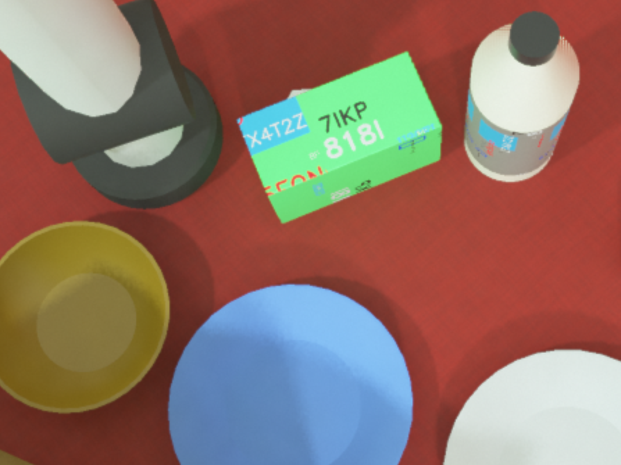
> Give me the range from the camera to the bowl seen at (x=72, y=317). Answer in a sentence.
I'd estimate 79.8 cm.
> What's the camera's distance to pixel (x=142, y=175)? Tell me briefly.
Roughly 78.6 cm from the viewpoint.
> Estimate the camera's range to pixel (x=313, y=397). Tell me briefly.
76.5 cm from the camera.
